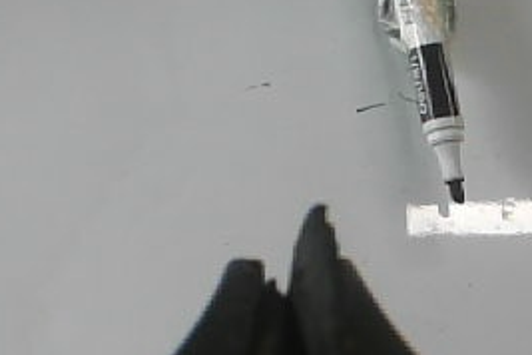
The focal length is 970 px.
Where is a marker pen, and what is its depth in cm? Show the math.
Position in the image: (415, 10)
Edges: (386, 31), (454, 25)
Size in pixels = √((454 − 386)² + (31 − 25)²) = 68 px
True size ≈ 2.6 cm
Distance from the camera = focal length × true size / size in pixels = 970 × 2.6 / 68 = 37.1 cm
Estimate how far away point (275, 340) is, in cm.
11.4
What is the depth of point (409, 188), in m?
0.373
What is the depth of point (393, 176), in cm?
37.4
